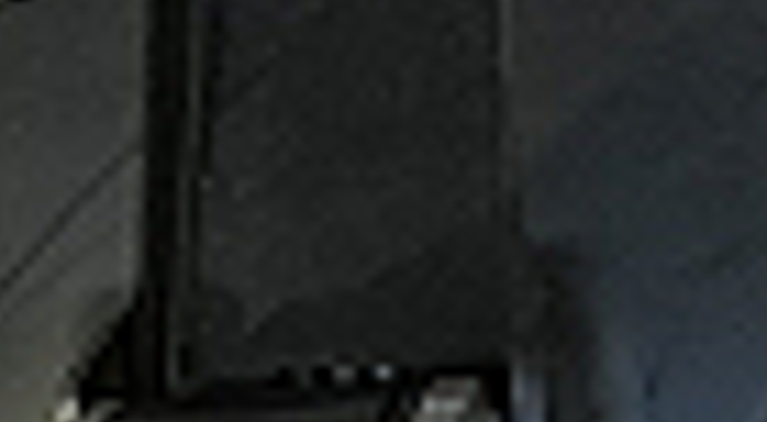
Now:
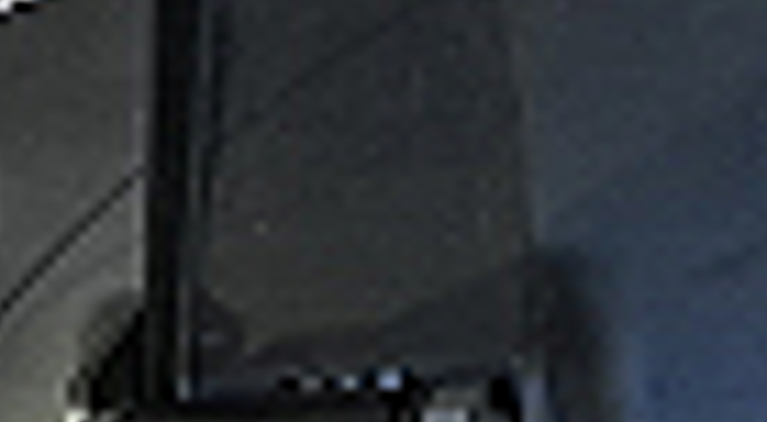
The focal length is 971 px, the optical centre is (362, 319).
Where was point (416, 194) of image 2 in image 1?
[409, 187]
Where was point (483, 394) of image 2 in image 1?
[476, 387]
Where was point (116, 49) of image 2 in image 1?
[108, 39]
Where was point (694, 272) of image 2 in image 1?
[688, 268]
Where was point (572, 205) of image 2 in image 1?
[565, 200]
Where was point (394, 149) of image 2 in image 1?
[387, 142]
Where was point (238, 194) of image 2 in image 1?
[231, 186]
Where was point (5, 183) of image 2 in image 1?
out of view
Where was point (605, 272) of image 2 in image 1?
[598, 267]
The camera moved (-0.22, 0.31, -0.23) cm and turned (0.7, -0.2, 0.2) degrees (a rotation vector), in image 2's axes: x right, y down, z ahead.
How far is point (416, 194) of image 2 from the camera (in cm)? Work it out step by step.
Match in image 1: (409, 187)
Lens distortion: small
Corrected for the turn = (409, 187) rotated by (-0.7, 0.2, -0.2) degrees = (412, 199)
Disparity in y = 199 - 194 = 5 px, too small to triangulate
Depth by eye ≈ 47.7 cm
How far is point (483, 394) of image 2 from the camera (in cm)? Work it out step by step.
Match in image 1: (476, 387)
Lens distortion: small
Corrected for the turn = (476, 387) rotated by (-0.7, 0.2, -0.2) degrees = (480, 399)
Disparity in y = 399 - 394 = 5 px, too small to triangulate
Depth by eye ≈ 36.1 cm
